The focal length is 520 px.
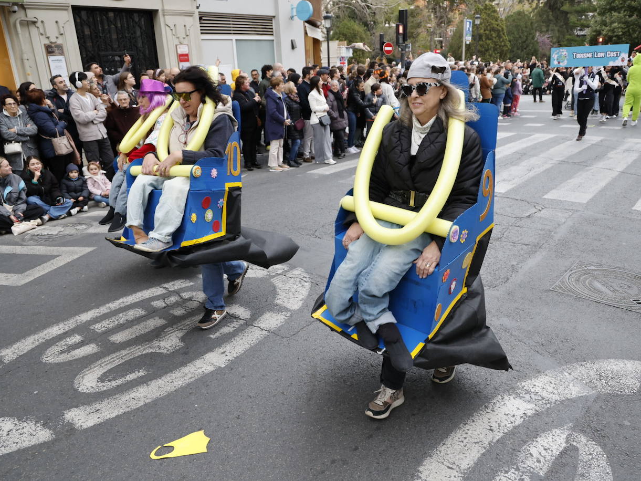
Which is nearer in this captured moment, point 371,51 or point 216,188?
point 216,188

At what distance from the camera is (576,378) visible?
11.7ft

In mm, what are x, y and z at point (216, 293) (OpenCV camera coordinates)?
(-889, 451, 4426)

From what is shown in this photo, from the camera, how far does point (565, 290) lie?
4938mm

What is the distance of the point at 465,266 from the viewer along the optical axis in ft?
10.4

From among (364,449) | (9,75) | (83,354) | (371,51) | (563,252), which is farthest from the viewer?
(371,51)

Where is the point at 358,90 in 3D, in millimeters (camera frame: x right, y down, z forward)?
(959, -3749, 12925)

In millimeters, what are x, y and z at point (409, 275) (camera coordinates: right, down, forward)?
(513, 205, 2986)

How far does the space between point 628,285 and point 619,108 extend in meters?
17.3

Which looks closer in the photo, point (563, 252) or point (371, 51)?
point (563, 252)

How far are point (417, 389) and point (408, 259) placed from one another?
1.09m

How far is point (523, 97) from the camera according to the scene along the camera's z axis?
27.1 m

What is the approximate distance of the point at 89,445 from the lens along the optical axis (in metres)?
3.07

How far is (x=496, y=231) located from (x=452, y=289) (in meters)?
3.86

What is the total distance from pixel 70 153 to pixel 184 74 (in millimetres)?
5774

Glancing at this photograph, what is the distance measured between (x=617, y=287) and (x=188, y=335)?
402 cm

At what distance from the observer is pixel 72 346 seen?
420 cm

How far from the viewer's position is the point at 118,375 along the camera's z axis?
149 inches

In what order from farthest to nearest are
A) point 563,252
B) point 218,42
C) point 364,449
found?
point 218,42, point 563,252, point 364,449

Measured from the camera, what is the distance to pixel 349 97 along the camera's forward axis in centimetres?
1298

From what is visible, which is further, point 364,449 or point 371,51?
point 371,51

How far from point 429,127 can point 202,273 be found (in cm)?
231

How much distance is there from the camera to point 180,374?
3774mm
